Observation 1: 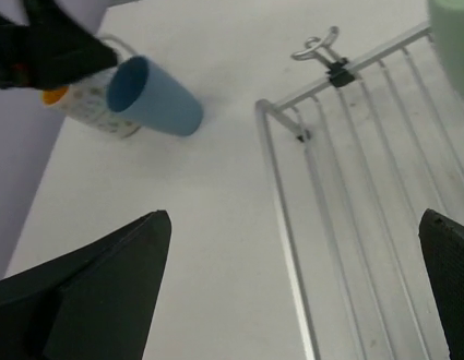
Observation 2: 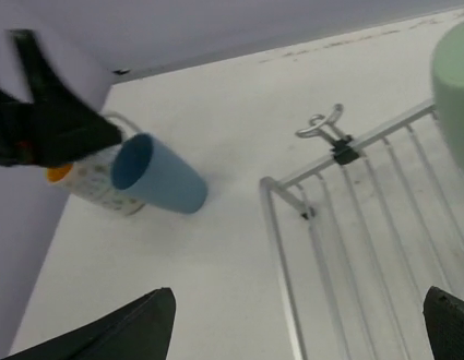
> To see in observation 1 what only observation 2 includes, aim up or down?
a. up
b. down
a
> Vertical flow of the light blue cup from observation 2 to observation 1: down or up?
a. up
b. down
a
